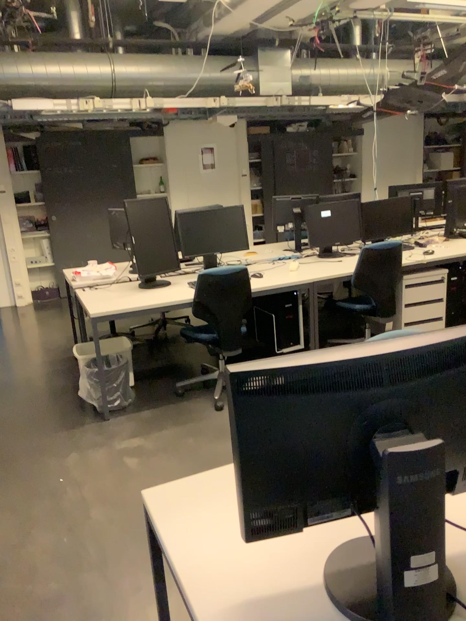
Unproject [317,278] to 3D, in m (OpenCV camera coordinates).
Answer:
(0.63, -0.18, 3.80)

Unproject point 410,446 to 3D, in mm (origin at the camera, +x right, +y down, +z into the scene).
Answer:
(290, 232, 838)

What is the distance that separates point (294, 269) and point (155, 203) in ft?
3.89

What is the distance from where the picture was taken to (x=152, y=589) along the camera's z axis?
4.81 feet

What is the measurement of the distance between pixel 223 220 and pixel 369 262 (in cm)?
116

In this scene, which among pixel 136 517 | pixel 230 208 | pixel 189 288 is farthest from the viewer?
pixel 230 208

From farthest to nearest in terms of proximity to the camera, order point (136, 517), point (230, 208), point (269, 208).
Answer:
point (269, 208)
point (230, 208)
point (136, 517)

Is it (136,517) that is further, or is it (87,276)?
(87,276)

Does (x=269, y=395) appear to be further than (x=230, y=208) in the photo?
No

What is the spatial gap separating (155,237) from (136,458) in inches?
63.0

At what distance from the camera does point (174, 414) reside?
11.1ft

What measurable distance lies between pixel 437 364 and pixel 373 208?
419 cm

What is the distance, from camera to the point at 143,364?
407 centimetres

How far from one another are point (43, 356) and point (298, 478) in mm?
4074

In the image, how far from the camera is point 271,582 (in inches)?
40.3

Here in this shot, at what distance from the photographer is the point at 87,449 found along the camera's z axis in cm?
301

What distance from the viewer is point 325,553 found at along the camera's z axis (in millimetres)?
1092

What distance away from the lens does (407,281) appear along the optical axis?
13.8ft

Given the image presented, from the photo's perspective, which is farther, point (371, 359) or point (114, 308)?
point (114, 308)

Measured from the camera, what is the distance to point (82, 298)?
3529 millimetres

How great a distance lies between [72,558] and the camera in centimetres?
215

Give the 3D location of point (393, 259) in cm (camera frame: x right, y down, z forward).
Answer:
(118, -32, 377)

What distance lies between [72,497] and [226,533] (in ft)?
5.44
